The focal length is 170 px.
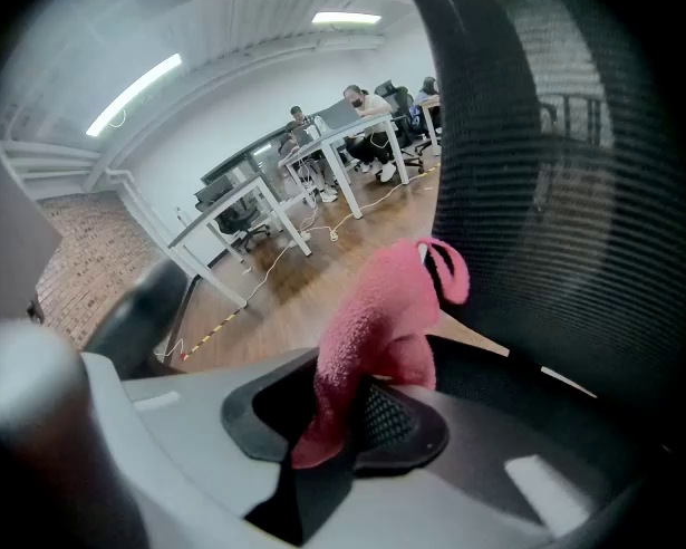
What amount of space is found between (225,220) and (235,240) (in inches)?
34.60

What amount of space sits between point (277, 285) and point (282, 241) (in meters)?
0.722

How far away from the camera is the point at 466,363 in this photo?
0.115 m

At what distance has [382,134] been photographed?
1.243 m

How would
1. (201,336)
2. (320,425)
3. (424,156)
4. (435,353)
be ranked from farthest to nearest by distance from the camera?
1. (424,156)
2. (201,336)
3. (435,353)
4. (320,425)

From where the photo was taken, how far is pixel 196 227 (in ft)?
2.637

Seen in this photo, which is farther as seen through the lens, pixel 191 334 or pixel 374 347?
pixel 191 334

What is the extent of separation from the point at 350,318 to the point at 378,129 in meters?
1.787

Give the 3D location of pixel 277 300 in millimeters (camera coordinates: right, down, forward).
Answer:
(-451, 181, 1100)

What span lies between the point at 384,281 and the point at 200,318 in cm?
213.6

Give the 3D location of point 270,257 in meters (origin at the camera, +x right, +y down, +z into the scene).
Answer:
(-0.749, -0.178, 1.645)

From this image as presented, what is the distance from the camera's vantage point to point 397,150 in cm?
126.6

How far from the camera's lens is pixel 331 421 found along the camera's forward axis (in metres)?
0.076

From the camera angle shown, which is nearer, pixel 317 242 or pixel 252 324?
pixel 252 324

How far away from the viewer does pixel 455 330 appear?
0.514 m

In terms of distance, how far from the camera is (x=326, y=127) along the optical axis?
1145 mm

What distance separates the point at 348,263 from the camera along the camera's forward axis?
1.049 m
